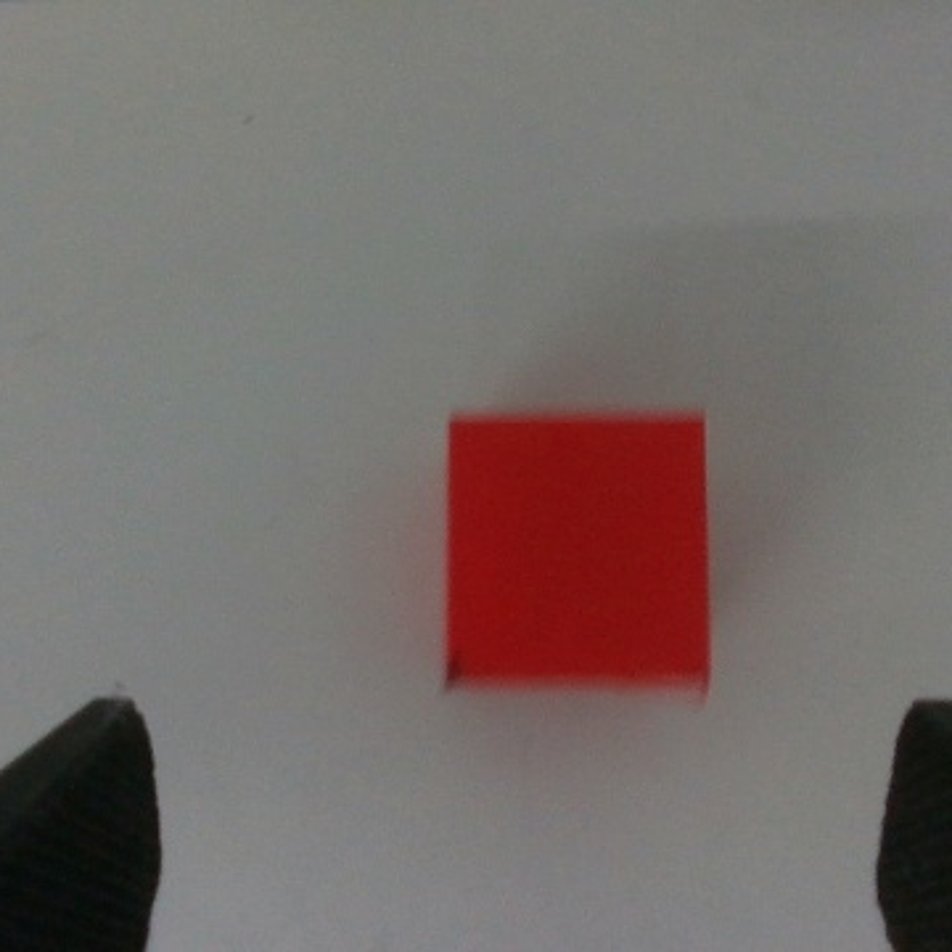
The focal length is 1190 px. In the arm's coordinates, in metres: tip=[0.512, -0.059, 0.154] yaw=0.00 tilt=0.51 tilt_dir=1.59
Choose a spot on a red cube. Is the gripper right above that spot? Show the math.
Red cube: at (580, 554)
Where the gripper would land: (494, 719)
Error right in the picture: about 0.015 m
Error up in the picture: about 0.034 m
Picture right, in the arm's axes = (cos(yaw), sin(yaw)) = (cos(0.00), sin(0.00)) = (1.000, 0.000)
Picture up, in the arm's axes = (-sin(yaw), cos(yaw)) = (0.000, 1.000)
Move = error right * picture right + error up * picture up = 0.015 * (1.000, 0.000) + 0.034 * (0.000, 1.000) = (0.015, 0.034) m
New position = tip + move = (0.512, -0.059) + (0.015, 0.034) = (0.527, -0.025) m
Length of the move = sqrt(0.015^2 + 0.034^2) = 0.037 m
Lined up (within 0.02 m)? 0.037 >= 0.02, so no
